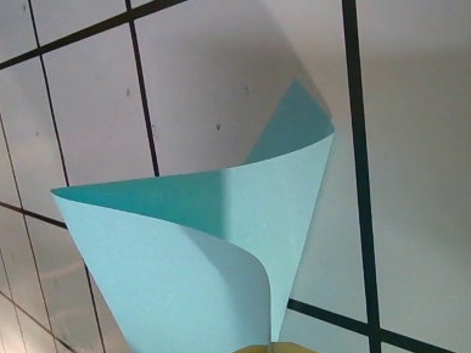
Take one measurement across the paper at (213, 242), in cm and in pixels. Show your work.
Physical size ≈ 6.6 cm
Edge pixels: (103, 292), (315, 197)
Size in pixels = √((315 − 103)² + (292 − 197)²) = 232 px
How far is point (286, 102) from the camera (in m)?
0.13
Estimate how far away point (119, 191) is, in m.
0.12
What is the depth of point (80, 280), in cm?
29.4
